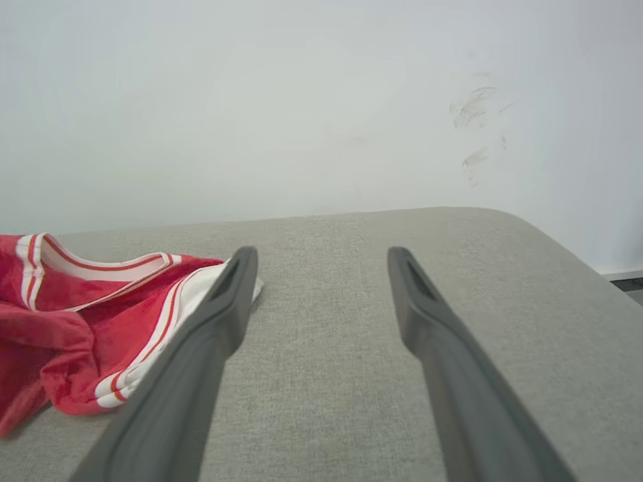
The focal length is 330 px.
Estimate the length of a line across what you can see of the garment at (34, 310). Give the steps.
Real size ≈ 15.0 cm
Edge pixels: (3, 436), (53, 238)
Size in pixels = √((53 − 3)² + (436 − 238)²) = 204 px
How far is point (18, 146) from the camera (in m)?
0.54
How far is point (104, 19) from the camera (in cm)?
46.6
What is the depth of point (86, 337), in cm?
23.2
